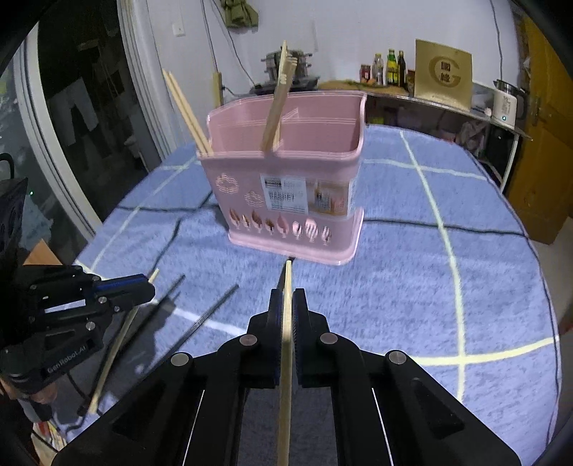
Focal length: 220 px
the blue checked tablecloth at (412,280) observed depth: 178 millimeters
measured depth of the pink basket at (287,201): 182 millimeters
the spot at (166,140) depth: 1008 millimeters
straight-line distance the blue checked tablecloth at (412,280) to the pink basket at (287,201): 136 millimeters
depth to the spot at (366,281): 188 millimeters
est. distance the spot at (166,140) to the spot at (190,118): 1109 millimeters
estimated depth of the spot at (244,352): 72 millimeters
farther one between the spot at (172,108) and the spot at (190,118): The spot at (172,108)
